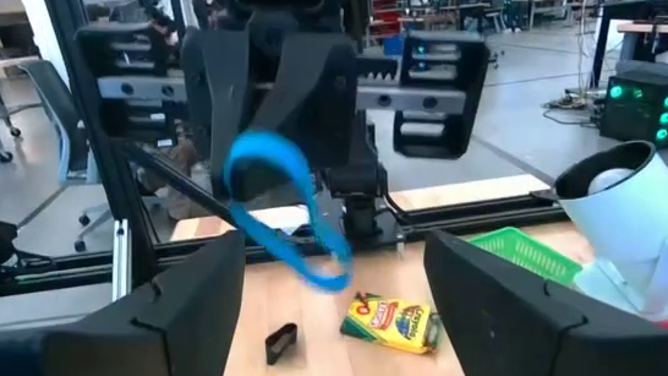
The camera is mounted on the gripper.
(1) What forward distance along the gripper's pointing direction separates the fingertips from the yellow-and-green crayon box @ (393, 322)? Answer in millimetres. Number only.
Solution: 296
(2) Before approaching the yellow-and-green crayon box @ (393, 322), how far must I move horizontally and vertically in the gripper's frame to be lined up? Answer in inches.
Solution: 3.9 to the right, 10.8 down
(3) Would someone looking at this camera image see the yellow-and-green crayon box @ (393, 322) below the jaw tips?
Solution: yes
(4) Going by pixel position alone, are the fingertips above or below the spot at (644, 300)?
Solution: above
